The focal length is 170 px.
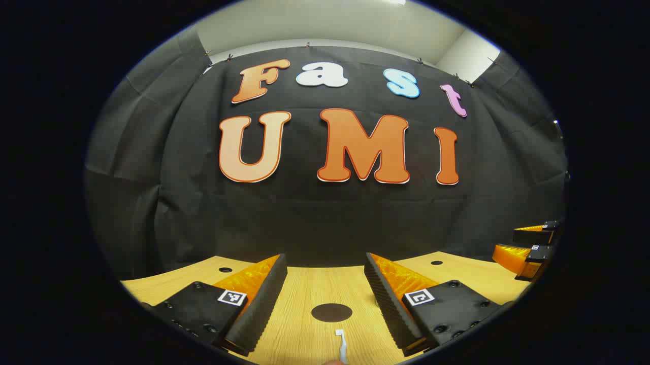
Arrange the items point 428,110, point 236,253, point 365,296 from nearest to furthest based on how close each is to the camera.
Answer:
1. point 365,296
2. point 236,253
3. point 428,110

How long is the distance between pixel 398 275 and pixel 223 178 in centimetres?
70.3

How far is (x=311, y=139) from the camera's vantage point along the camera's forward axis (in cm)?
60.7

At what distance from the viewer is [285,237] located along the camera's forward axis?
583 millimetres

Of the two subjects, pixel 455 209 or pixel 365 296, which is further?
pixel 455 209

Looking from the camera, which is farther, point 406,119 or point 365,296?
point 406,119

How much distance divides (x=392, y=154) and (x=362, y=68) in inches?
23.18

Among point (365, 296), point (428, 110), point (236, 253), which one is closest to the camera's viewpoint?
point (365, 296)

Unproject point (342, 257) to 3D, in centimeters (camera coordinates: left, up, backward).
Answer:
(-6.8, -33.4, -58.5)

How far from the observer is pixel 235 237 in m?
0.57

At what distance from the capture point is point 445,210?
60.8 centimetres

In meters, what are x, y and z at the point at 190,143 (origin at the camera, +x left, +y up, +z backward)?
(0.613, 0.212, -0.516)

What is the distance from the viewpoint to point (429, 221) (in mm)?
603

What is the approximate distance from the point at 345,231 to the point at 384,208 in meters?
0.19

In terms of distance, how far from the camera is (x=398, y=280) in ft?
0.28

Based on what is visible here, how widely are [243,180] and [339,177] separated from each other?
38.3 cm

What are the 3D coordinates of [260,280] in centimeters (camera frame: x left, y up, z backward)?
(4.6, -7.8, -8.8)

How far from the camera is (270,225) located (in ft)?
1.92

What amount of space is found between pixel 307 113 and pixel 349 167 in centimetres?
31.3

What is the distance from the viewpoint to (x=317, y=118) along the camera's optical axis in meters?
0.61

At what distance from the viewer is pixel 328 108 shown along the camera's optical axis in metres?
0.62

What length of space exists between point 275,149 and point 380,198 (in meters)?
0.47

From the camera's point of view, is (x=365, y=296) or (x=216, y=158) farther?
(x=216, y=158)
